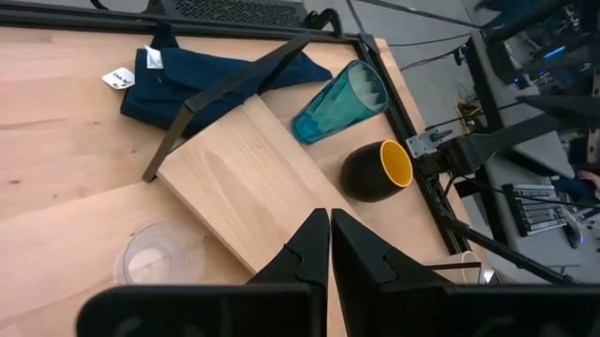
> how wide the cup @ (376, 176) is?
135 mm.
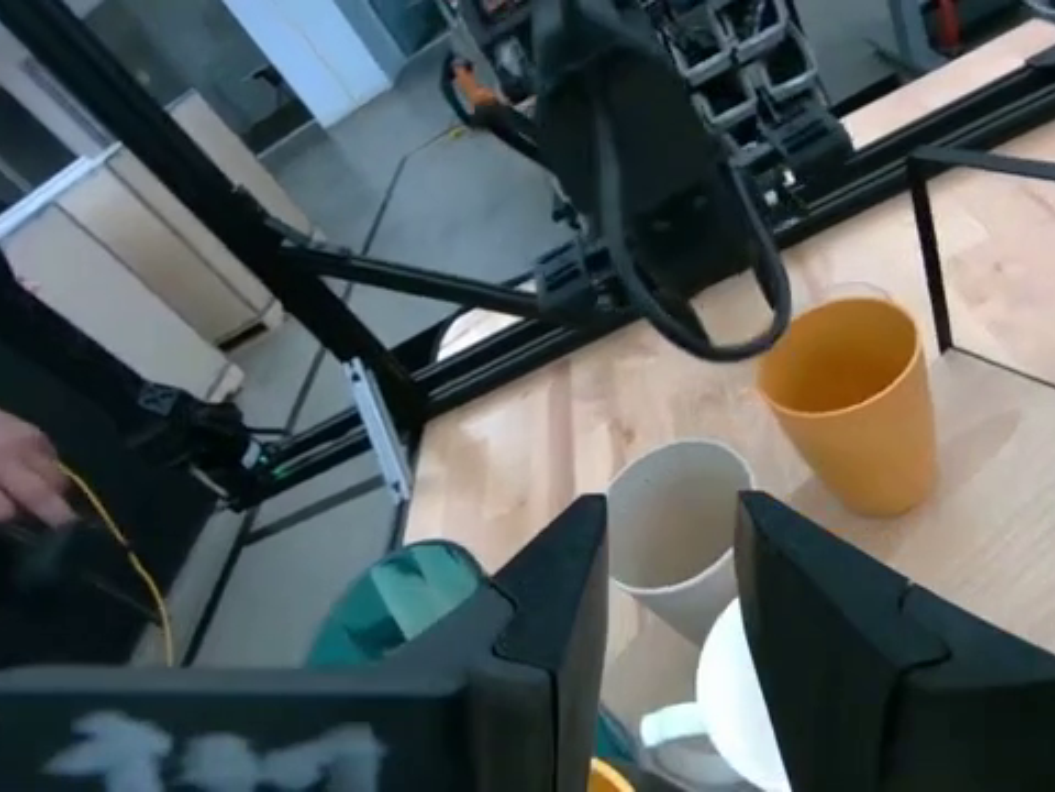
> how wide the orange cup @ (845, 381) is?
70 mm.
